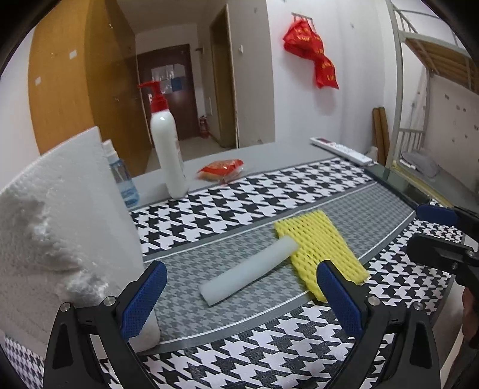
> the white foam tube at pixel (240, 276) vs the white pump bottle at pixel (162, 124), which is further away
That would be the white pump bottle.
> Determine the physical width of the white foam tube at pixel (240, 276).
My estimate is 2.2 centimeters.
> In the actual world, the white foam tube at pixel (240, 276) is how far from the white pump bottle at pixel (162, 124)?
Roughly 22.9 centimeters in a straight line.
